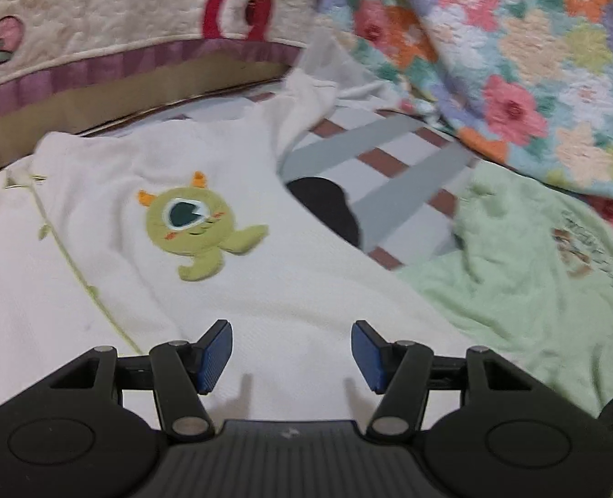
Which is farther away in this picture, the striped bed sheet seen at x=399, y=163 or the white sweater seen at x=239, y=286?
the striped bed sheet

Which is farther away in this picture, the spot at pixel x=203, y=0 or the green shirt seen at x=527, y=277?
the spot at pixel x=203, y=0

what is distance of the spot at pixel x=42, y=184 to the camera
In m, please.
0.319 m

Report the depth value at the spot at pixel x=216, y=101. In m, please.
0.586 m

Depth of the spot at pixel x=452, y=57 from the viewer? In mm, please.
599 mm

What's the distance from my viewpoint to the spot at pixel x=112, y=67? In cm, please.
41.4 cm

